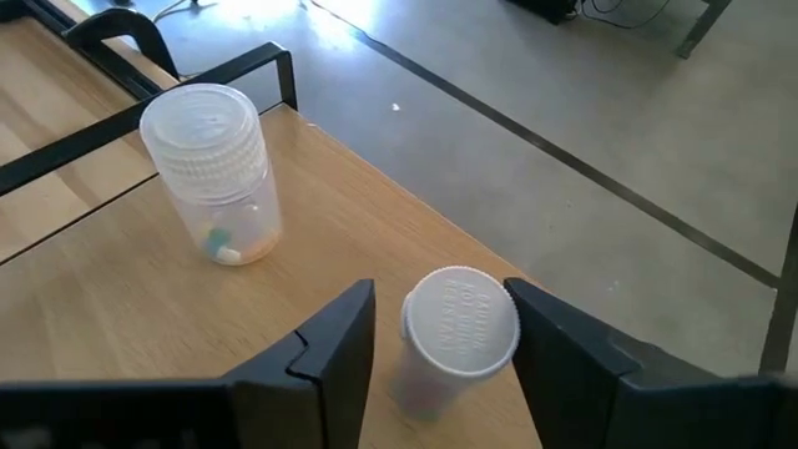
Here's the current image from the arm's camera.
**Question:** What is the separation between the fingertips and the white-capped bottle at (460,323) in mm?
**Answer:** 19 millimeters

